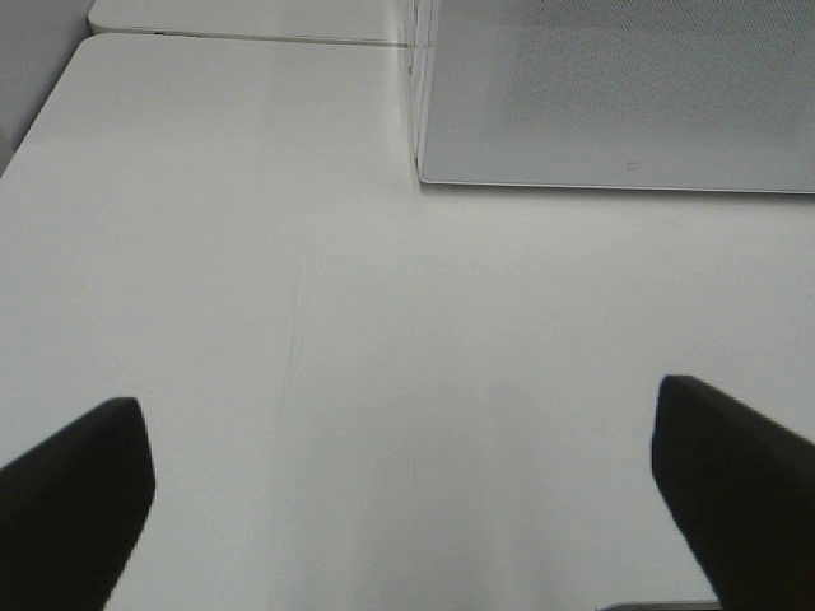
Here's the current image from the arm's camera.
* **left or right from the fingertips to the microwave at (618, 94):** Right.
* **the microwave at (618, 94) depth along approach from the jaw tips:** 0.37 metres.
* **up-down alignment to the microwave at (618, 94), tool frame:** Up by 0.03 metres.
